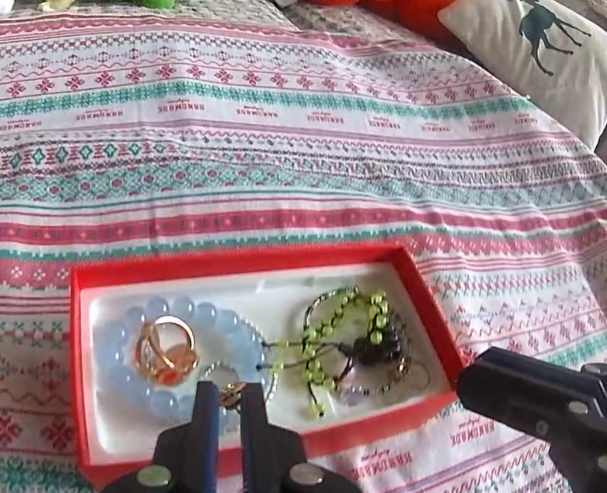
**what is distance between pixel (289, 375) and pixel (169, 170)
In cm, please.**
The straight-line distance between pixel (289, 375) and pixel (169, 170) is 16.7cm.

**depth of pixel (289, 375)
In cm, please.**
The depth of pixel (289, 375) is 18.4cm.

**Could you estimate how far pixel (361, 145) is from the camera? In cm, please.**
Seen from the camera, pixel (361, 145) lies at a depth of 40.2cm.

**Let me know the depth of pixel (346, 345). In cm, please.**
Looking through the camera, pixel (346, 345) is about 19.7cm away.

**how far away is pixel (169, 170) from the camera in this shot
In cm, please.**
Seen from the camera, pixel (169, 170) lies at a depth of 27.2cm.

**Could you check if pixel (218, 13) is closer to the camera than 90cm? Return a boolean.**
True

